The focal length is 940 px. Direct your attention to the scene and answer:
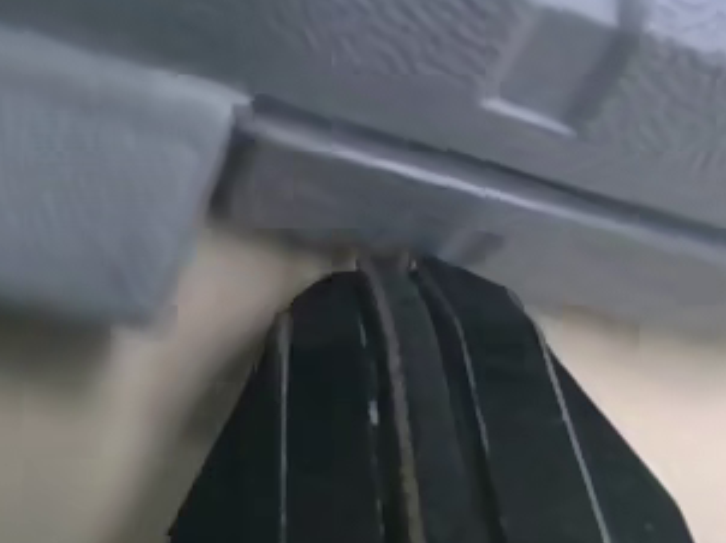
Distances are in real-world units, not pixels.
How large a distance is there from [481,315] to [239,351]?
0.93 inches

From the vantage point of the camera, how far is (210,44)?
6.5 centimetres

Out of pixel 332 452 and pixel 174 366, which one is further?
pixel 174 366

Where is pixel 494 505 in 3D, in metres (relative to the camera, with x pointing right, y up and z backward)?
(0.008, -0.015, -0.062)

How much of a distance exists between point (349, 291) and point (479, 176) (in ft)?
0.05

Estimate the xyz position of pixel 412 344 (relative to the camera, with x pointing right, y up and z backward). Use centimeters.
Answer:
(0.4, -0.6, -7.5)

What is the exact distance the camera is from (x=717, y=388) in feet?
0.37

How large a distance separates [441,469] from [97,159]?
3.2 centimetres

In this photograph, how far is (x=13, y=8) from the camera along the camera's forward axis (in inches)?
2.49

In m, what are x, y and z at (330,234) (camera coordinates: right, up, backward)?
(-0.003, 0.004, -0.088)

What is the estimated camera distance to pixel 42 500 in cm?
8.0

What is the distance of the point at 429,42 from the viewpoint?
0.217ft

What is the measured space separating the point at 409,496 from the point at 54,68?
1.47 inches

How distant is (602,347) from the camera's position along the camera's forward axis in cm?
10.9

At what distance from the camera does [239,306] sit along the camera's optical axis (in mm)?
90

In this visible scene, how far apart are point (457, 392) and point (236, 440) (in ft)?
0.05

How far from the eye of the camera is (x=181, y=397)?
8.6cm

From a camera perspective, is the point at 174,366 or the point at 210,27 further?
the point at 174,366

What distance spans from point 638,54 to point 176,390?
49 millimetres

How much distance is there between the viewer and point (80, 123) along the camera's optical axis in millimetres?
65
